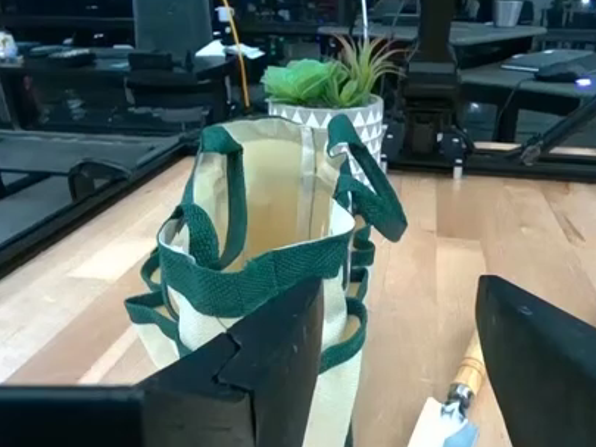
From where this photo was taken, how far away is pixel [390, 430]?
0.285m.
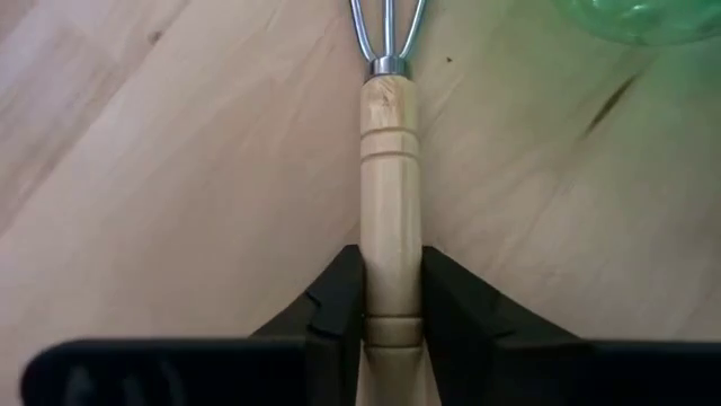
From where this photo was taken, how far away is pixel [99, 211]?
0.115m.
